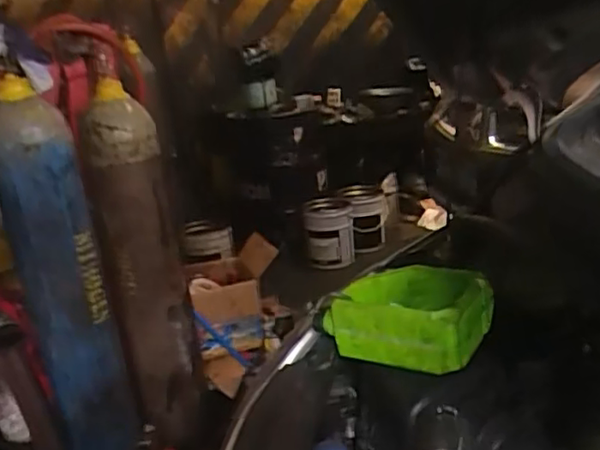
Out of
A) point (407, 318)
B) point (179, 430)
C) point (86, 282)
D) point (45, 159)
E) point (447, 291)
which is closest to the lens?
point (407, 318)

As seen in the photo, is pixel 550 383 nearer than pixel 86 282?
Yes

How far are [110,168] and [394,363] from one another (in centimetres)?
115.3

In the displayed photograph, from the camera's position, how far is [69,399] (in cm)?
172.7

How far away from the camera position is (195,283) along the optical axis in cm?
218.5

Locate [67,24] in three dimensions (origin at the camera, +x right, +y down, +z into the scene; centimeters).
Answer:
(-66.9, -57.1, 200.4)

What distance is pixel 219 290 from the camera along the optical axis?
7.080ft

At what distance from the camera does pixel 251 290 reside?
86.50 inches

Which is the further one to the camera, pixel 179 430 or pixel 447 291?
pixel 179 430

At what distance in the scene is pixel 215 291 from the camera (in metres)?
2.172

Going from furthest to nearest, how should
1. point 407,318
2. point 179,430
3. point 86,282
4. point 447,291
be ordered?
1. point 179,430
2. point 86,282
3. point 447,291
4. point 407,318

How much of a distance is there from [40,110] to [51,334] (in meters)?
0.584

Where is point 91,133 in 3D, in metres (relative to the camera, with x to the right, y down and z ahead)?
(-0.527, -0.226, 1.728)

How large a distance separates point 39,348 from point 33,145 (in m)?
0.573

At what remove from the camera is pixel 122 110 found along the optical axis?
176.0 centimetres

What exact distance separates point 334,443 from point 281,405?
0.424ft

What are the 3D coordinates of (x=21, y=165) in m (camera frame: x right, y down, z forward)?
(-0.611, -0.125, 1.498)

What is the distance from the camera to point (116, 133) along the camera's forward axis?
1.722 metres

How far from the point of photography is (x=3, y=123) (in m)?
1.460

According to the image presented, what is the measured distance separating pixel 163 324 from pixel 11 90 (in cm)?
78.6

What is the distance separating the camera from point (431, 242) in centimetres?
106.7

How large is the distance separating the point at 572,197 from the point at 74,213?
1146mm

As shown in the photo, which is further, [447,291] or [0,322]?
[0,322]
